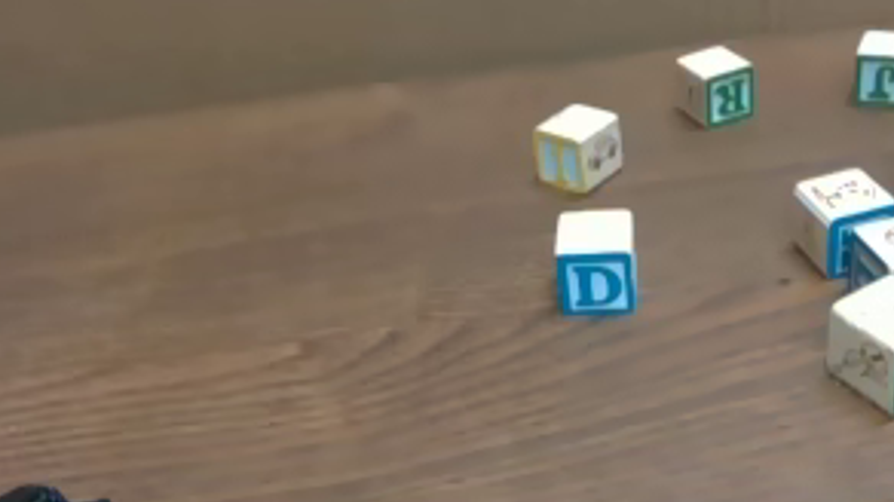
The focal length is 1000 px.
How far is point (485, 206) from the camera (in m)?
0.474
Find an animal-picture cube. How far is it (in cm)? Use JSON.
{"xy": [840, 197], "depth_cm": 39.5}
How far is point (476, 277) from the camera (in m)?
0.424
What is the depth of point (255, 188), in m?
0.517
